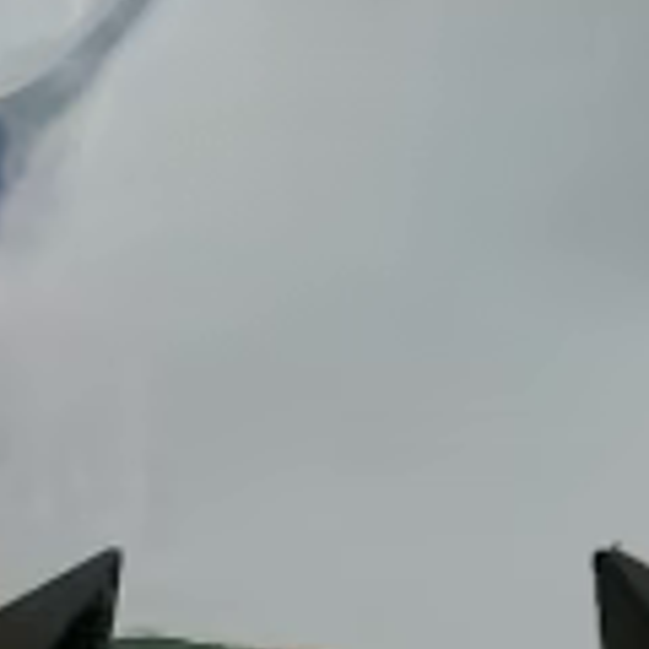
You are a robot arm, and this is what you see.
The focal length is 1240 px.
| the surface at (370, 619)/the surface at (592, 235) farther from lens | the surface at (370, 619) |
| the surface at (321, 278)/the surface at (40, 197) farther from lens | the surface at (40, 197) |
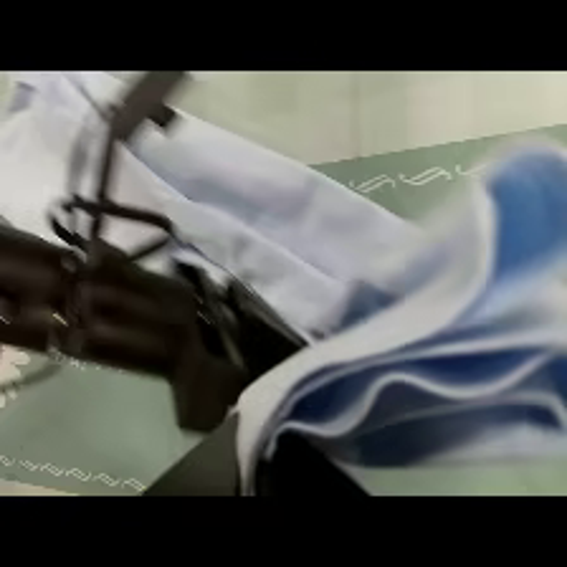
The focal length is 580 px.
| the surface at (363, 89)/the surface at (79, 449) farther from lens | the surface at (79, 449) |
